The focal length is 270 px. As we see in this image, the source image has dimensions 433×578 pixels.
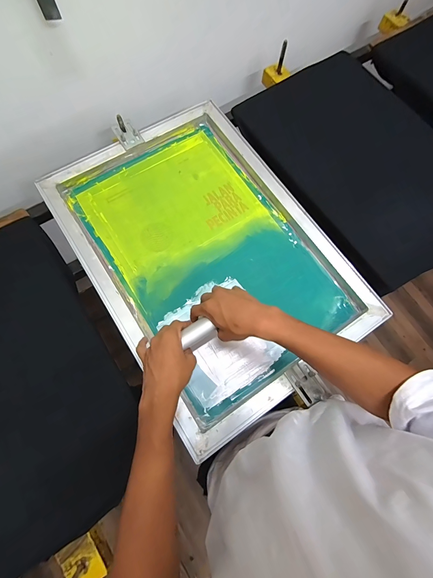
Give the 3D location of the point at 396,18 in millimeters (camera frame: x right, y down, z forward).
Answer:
(573, -859, 870)

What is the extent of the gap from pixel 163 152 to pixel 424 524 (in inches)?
29.41

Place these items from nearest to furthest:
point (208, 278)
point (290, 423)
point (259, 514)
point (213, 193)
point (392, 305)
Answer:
point (259, 514), point (290, 423), point (208, 278), point (213, 193), point (392, 305)

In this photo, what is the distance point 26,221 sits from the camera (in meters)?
0.61

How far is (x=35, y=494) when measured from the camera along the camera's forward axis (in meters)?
0.43

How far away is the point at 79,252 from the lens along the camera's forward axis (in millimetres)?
558

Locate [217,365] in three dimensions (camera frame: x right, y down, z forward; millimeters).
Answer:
(2, 149, 524)

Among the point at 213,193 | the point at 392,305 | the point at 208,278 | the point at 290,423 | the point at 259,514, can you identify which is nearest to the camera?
the point at 259,514

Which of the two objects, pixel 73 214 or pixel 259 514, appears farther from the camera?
pixel 73 214

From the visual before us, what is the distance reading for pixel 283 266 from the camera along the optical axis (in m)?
0.58

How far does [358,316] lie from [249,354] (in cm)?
24.4

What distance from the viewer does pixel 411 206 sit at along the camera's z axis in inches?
27.37

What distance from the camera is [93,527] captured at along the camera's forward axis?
46.8 centimetres

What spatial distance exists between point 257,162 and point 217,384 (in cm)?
50.3

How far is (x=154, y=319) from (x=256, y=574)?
0.40m

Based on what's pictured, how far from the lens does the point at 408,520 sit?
0.19 metres

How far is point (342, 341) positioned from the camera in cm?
36.4

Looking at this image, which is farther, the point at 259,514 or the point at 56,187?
the point at 56,187

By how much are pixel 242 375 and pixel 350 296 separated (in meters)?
0.28

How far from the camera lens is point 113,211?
619 mm

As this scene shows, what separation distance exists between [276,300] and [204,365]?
19.9 cm

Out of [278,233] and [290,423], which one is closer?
[290,423]

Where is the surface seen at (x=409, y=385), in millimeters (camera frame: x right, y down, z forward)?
(222, 110, 309)
